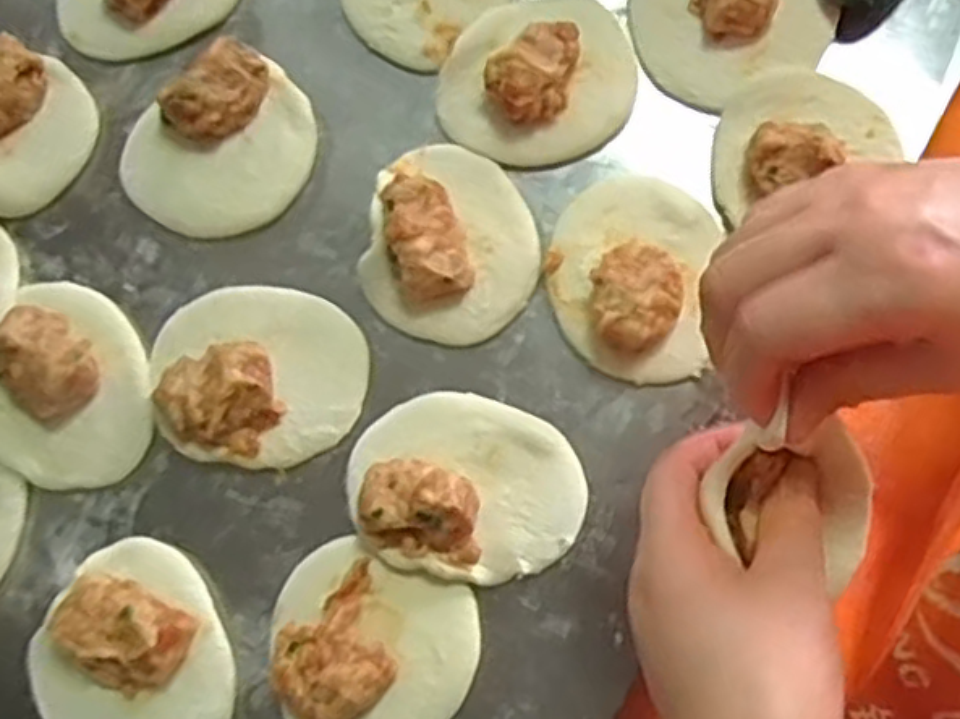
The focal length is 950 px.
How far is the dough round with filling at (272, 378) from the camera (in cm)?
41.6
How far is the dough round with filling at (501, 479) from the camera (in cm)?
40.2
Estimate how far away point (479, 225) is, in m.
0.411
